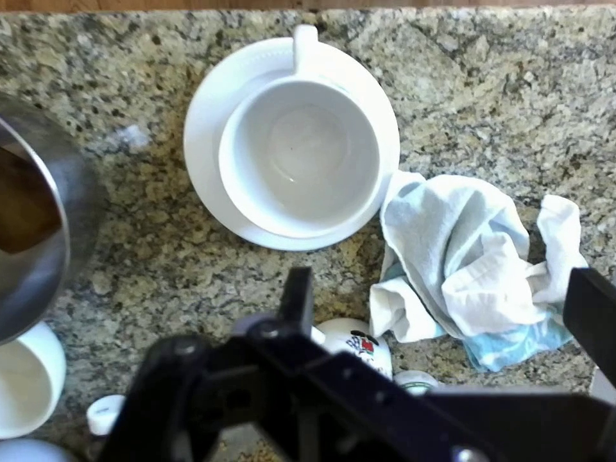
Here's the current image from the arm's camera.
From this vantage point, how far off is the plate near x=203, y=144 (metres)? approx. 0.419 metres
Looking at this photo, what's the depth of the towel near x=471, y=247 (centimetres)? approx. 42.0 centimetres
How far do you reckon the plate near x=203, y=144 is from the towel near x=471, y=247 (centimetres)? approx. 25.7 centimetres
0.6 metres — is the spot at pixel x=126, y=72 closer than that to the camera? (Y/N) Y
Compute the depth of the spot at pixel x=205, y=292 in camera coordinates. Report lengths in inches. approx. 19.1 inches
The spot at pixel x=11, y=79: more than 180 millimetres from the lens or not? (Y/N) Y
